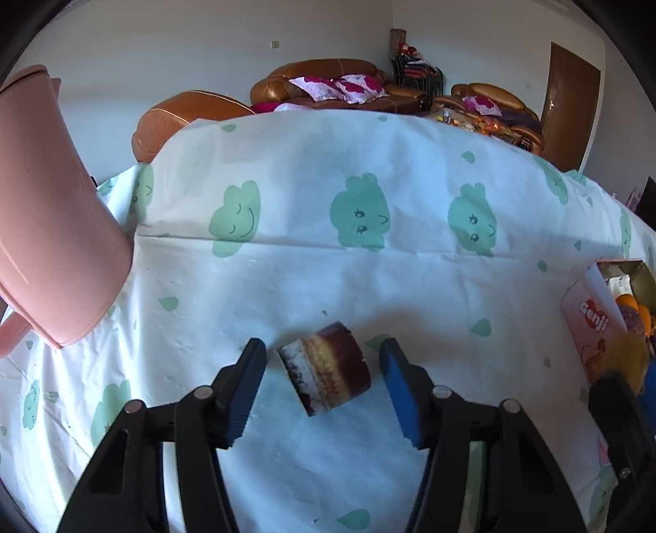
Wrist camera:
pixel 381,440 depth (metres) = 0.095
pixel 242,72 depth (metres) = 1.653
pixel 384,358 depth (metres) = 0.107
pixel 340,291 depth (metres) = 0.145
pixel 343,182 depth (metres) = 0.178
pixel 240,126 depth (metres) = 0.185
